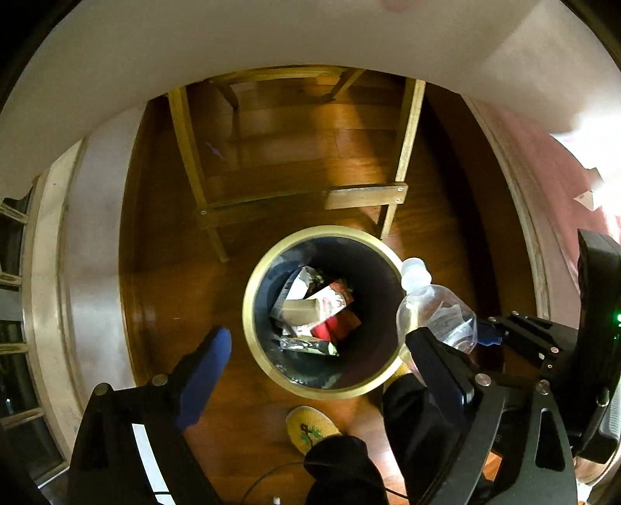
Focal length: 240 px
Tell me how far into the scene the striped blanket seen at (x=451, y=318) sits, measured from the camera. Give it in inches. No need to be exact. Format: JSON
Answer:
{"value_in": null}
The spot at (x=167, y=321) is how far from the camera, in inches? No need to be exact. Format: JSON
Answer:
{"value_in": 20}
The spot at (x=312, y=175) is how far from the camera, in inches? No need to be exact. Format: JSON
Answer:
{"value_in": 25}
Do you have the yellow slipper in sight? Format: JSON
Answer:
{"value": true}
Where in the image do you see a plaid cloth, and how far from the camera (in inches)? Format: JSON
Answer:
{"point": null, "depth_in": null}
